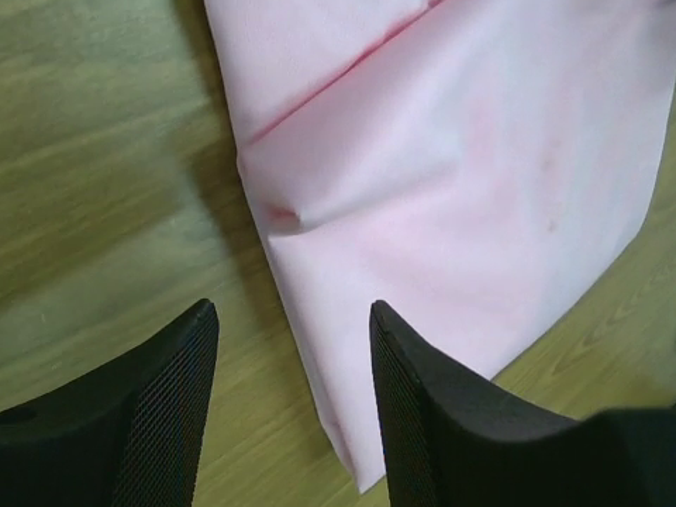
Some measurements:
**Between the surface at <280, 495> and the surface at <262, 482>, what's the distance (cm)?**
The distance is about 1.5 cm.

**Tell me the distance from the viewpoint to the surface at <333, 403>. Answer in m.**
I'd estimate 0.218 m.

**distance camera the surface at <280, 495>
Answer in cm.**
Roughly 25.3 cm.

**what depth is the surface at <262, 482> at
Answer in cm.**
Its depth is about 24.3 cm.

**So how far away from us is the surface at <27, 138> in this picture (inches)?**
About 5.8 in.

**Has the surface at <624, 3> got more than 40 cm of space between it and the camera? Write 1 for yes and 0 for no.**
0

